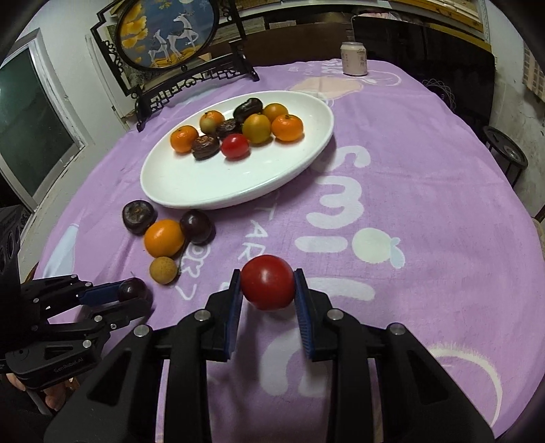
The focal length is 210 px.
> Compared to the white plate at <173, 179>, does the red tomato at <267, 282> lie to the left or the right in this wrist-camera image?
Right.
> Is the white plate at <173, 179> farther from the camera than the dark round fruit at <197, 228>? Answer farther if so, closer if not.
Farther.
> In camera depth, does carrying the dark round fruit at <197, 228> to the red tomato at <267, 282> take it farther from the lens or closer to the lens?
Closer.
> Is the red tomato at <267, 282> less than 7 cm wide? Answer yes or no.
Yes.
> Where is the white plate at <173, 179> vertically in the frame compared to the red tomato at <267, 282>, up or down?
Up.
